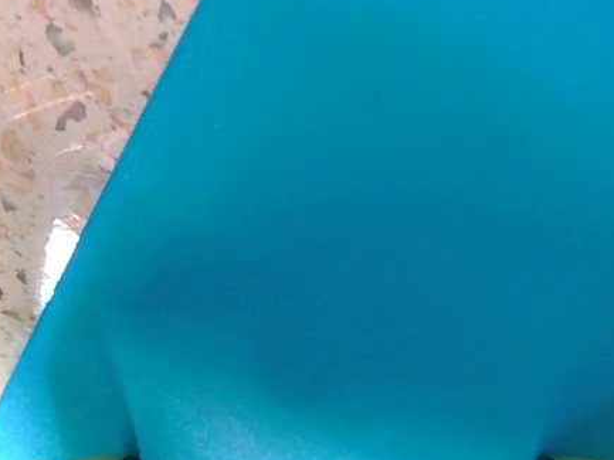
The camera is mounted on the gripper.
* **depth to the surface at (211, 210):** 7.8 cm
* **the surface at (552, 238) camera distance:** 7.6 cm
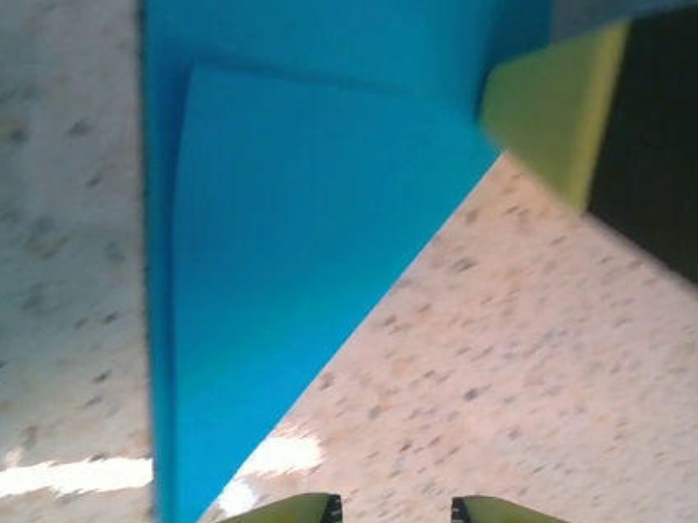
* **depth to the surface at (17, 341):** 11.0 cm
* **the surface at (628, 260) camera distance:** 19.2 cm
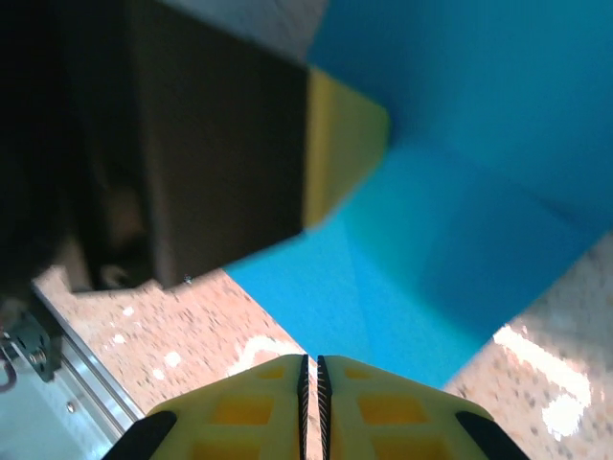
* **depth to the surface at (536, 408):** 10.7 cm
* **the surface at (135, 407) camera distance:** 25.4 cm
